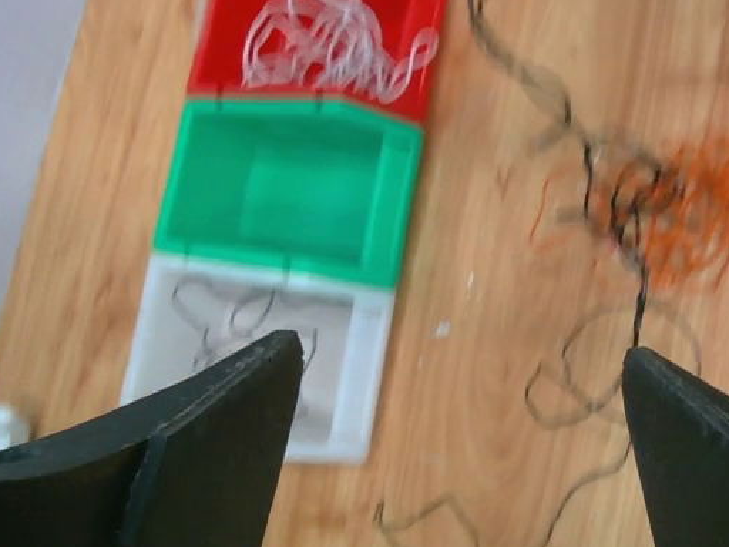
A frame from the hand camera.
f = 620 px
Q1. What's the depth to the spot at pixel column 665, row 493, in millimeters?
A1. About 106 mm.

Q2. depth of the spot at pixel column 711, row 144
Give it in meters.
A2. Approximately 0.374 m.

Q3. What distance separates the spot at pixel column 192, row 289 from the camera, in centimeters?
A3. It's about 50.0 cm away.

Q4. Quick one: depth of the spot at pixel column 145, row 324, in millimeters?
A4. It's 482 mm away.

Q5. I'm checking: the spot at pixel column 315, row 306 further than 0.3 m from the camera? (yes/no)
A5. Yes.

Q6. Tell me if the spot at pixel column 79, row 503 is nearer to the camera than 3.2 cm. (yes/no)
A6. No.

